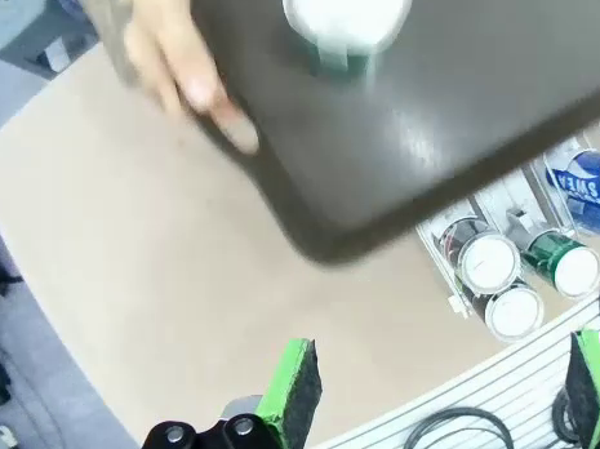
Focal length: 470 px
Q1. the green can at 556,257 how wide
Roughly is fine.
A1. About 5 cm

